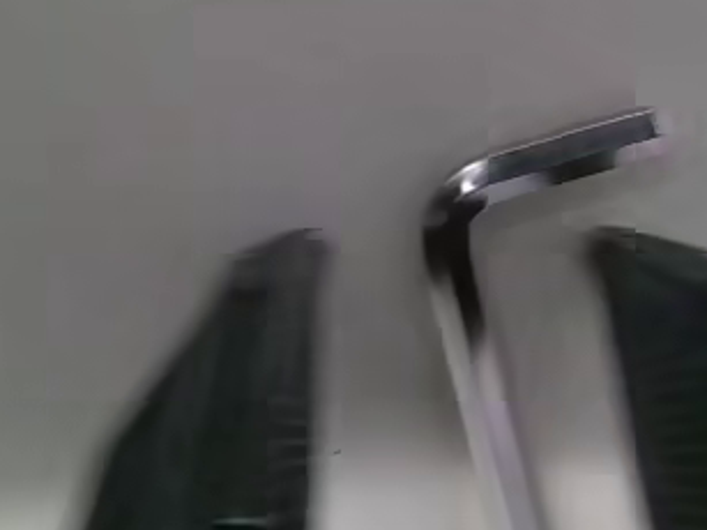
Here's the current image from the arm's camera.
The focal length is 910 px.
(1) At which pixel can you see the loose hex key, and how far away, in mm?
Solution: (489, 356), 112 mm
